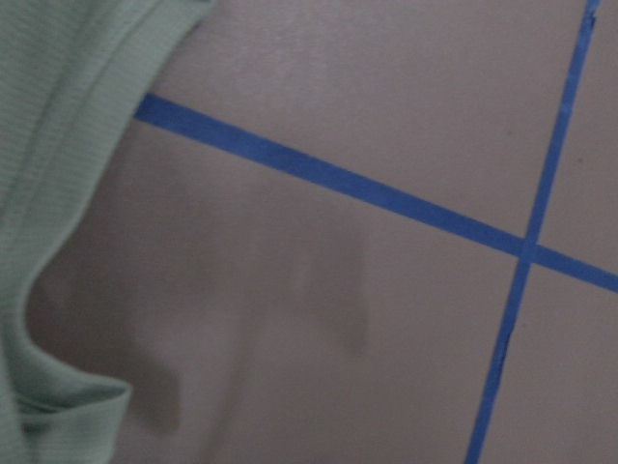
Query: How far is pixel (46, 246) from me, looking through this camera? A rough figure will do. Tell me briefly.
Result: About 6 inches.
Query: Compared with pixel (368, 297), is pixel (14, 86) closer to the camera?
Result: yes
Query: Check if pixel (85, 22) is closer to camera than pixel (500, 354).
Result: yes
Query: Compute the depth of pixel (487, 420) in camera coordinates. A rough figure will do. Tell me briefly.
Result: The depth is 9 inches.
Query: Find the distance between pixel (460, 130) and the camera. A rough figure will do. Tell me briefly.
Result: Pixel (460, 130) sits about 8 inches away.
